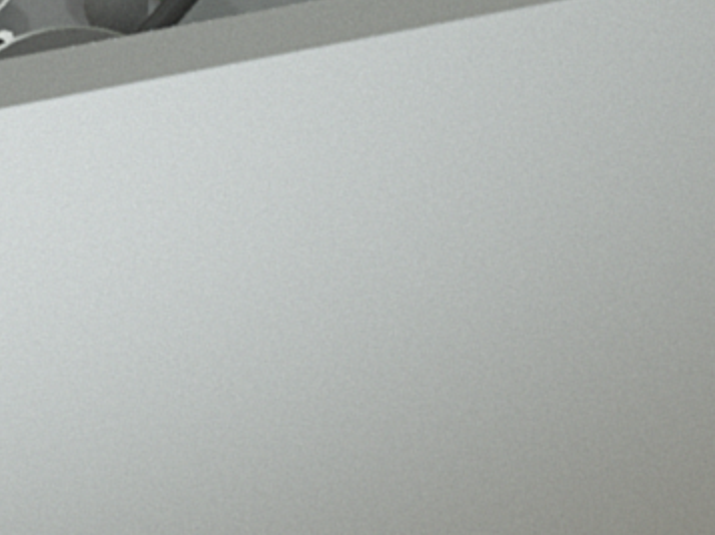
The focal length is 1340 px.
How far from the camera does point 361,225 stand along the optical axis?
0.50 m

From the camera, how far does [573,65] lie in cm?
45.6

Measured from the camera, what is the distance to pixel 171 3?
1.06 m

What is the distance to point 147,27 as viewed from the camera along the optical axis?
3.447 feet

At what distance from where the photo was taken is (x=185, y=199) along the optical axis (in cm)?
45.4

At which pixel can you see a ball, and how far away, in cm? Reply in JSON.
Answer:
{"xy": [117, 5], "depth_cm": 113.0}
